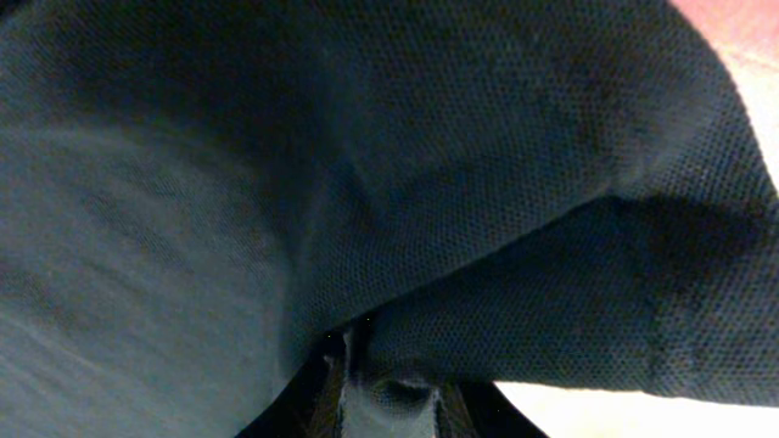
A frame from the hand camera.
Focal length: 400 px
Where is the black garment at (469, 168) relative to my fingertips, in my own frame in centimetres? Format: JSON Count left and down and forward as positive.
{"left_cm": -1.4, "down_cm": -5.1, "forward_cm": -0.9}
